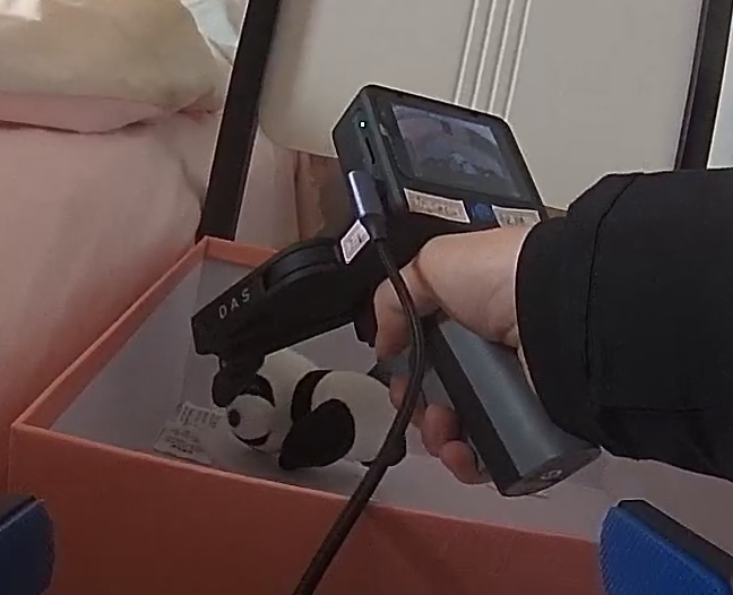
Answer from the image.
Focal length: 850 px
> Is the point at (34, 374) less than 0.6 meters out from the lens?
Yes
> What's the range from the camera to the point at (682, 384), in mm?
Approximately 228 millimeters
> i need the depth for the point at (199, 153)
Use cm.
Approximately 60 centimeters
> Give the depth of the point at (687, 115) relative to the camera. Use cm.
Approximately 56 centimeters
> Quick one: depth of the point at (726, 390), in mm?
Approximately 215 millimeters
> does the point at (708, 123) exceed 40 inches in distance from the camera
No
